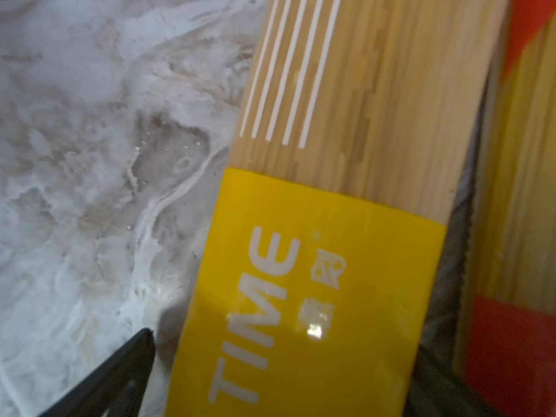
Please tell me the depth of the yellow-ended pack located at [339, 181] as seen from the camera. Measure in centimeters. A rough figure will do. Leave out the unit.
7
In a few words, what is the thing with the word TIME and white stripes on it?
A pack of long, thin sticks, probably noodles or spaghetti
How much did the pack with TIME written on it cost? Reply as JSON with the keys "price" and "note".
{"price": null, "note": "The photo doesn't show what the pack cost, so I can't tell."}
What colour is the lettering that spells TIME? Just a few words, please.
White
